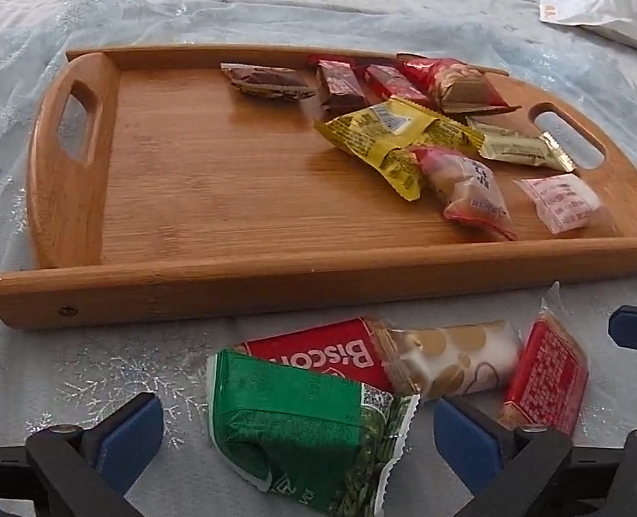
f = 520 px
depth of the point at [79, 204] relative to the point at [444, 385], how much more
Approx. 4.3 cm
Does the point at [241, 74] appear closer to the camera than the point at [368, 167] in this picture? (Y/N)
N
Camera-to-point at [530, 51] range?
Approx. 53.1 cm
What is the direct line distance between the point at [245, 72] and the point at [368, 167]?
Approx. 11.7 cm
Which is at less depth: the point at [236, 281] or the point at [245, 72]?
The point at [236, 281]
